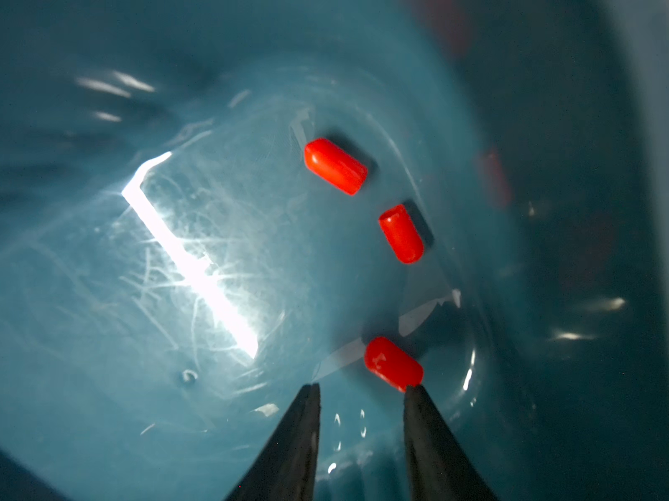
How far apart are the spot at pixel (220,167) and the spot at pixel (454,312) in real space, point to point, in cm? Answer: approximately 9 centimeters
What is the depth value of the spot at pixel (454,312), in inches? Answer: approximately 4 inches
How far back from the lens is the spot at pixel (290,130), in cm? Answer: approximately 8 centimeters
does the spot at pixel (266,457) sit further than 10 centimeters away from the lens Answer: nope
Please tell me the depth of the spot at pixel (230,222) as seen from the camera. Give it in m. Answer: approximately 0.09 meters
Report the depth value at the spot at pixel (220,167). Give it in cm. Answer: approximately 9 centimeters
